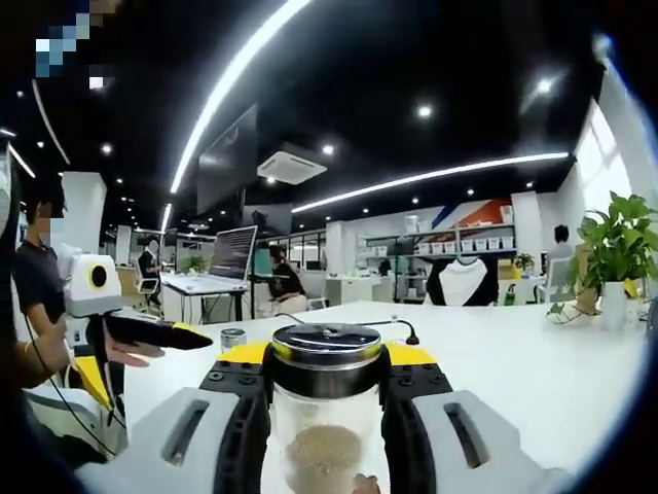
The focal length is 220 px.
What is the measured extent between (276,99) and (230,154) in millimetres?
1850

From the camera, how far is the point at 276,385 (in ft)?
0.30

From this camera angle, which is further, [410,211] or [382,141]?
[410,211]

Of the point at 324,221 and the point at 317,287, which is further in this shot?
the point at 324,221

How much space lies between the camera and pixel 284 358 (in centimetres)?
9.1

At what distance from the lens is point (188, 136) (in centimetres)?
245.6

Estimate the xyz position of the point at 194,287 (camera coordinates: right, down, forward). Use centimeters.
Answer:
(-47.0, 14.6, 65.9)

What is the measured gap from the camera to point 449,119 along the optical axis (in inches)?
89.44

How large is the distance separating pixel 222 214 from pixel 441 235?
554.3cm

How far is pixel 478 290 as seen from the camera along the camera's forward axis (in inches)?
34.64

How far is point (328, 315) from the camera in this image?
2.898ft

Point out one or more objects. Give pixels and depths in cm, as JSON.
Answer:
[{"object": "seasoning bottle", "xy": [324, 412], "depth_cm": 8.0}]

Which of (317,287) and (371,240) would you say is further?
(371,240)

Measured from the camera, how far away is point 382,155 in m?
3.40

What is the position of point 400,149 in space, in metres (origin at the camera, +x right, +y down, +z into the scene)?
(1.203, -1.595, 3.180)

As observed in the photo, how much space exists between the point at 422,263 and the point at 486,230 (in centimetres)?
186.7

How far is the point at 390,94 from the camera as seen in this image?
78.55 inches

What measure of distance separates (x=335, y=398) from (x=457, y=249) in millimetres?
5039
